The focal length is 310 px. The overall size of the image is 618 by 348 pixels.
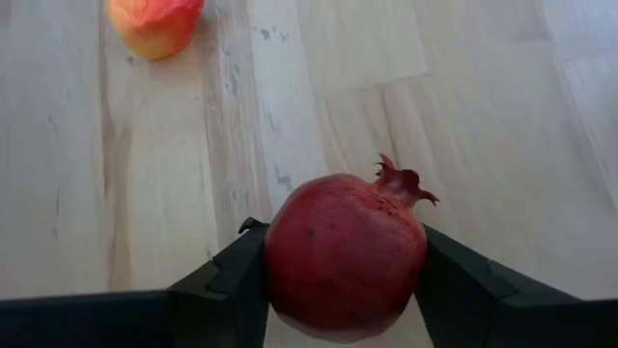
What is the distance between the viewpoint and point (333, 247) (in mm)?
79

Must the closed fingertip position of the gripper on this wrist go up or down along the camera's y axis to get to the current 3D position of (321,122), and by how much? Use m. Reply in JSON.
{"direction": "up", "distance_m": 0.041}

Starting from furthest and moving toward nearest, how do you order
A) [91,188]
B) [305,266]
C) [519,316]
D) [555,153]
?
1. [91,188]
2. [555,153]
3. [305,266]
4. [519,316]

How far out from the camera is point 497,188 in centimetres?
11.3

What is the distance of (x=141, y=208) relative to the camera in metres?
0.130

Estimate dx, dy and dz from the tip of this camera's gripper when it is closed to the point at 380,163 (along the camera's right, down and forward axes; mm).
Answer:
(16, -24, 9)

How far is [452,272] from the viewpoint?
75mm

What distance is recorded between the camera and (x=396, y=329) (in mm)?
109

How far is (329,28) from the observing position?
13.4 cm

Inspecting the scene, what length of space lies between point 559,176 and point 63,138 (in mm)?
205

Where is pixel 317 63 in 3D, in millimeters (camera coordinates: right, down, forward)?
(2, -48, 132)

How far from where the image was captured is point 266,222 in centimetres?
12.2

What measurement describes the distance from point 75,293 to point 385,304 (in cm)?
12.8

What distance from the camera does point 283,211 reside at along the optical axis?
9.0cm

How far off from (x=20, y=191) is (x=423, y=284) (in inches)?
6.72

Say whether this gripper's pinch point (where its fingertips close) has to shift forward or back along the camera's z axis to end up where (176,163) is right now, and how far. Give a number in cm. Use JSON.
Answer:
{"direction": "forward", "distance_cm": 2.2}

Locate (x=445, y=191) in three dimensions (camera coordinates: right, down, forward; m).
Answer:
(0.050, 0.006, 0.116)

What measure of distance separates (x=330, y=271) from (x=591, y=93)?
120 millimetres

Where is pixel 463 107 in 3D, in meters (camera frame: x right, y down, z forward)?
(0.059, -0.027, 0.121)

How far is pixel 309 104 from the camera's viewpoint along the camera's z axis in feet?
0.423

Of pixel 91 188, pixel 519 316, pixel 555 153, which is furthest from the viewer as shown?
pixel 91 188

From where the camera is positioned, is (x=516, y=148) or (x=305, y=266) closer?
(x=305, y=266)

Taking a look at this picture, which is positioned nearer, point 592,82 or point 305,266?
point 305,266

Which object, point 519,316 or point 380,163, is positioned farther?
point 380,163

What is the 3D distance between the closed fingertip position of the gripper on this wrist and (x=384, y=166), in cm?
2.9

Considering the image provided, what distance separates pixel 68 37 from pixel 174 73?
2.45 inches

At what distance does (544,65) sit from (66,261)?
208mm
